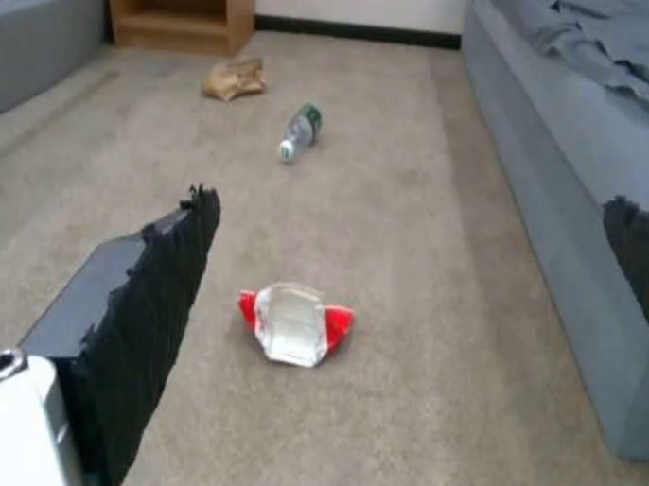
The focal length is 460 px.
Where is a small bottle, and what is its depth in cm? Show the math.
Pixel: (301, 132)
Edge pixels: (287, 162), (315, 106)
Size in the image = sqrt((315 - 287)^2 + (162 - 106)^2) = 63 px
Actual size: about 14.1 cm
Distance from the camera = focal length * actual size / size in the image = 460 * 14.1 / 63 = 103.0 cm
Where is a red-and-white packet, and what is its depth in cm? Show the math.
Pixel: (295, 325)
Edge pixels: (238, 298), (337, 347)
Size in the image = sqrt((337 - 238)^2 + (347 - 298)^2) = 110 px
Actual size: about 14.5 cm
Distance from the camera = focal length * actual size / size in the image = 460 * 14.5 / 110 = 60.6 cm
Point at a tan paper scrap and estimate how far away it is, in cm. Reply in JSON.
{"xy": [233, 78], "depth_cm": 128.3}
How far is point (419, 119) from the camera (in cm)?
128.5
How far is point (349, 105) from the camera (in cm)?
131.1
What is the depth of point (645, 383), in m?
0.50
